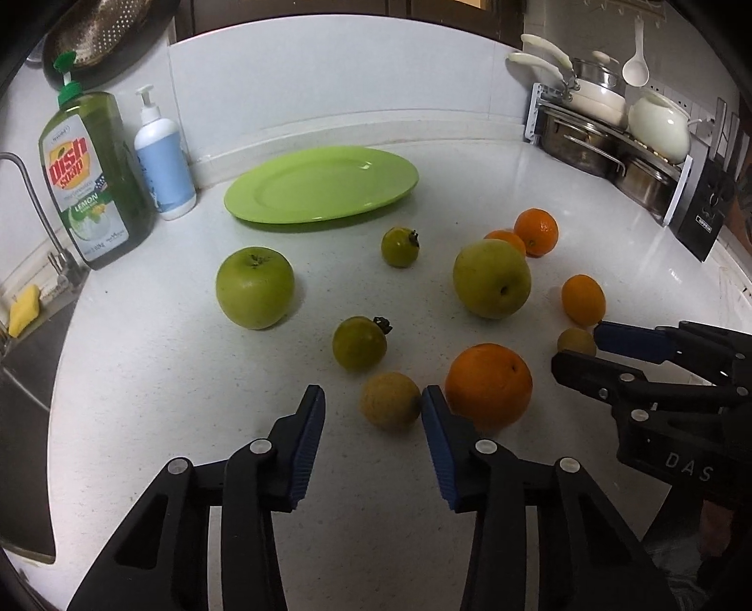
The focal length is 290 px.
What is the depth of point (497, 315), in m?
0.16
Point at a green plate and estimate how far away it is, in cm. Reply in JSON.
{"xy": [325, 184], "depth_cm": 31.0}
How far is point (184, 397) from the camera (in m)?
0.14
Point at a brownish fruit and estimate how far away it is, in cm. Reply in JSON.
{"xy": [389, 400], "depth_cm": 12.1}
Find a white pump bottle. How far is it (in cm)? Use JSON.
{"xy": [163, 159], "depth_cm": 23.3}
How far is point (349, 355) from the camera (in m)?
0.14
